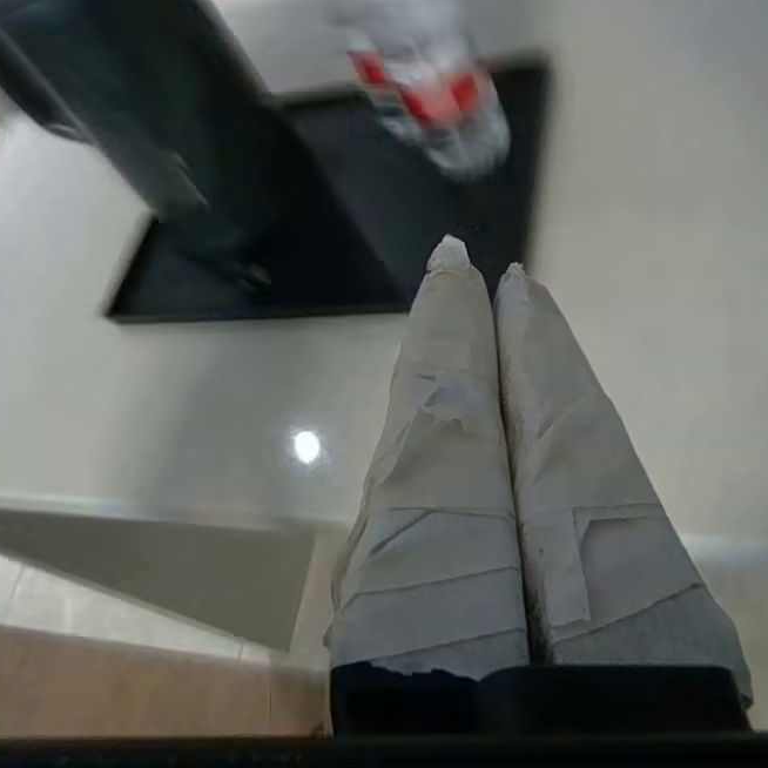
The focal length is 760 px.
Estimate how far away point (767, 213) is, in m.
0.479
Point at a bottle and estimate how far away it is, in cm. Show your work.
Location: (413, 29)
Edge pixels: (379, 58), (466, 32)
Apparent size = sqrt((466 - 379)**2 + (58 - 32)**2) = 91 px
True size ~ 6.0 cm
Distance from the camera = focal length * true size / apparent size = 760 * 6.0 / 91 = 50.1 cm
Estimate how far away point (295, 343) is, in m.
0.548
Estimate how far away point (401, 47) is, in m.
0.490
